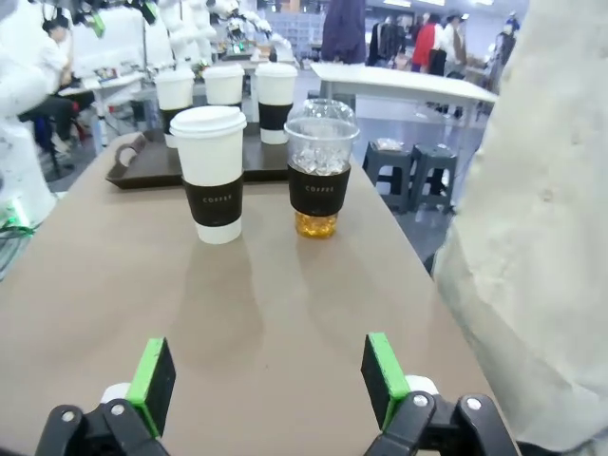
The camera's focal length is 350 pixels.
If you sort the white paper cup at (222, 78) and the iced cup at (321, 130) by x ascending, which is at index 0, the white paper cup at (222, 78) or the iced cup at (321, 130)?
the white paper cup

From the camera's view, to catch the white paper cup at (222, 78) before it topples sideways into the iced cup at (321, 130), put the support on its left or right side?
right

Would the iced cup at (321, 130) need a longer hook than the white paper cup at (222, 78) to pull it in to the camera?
no

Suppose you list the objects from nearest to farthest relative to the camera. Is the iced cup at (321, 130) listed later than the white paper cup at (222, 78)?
no

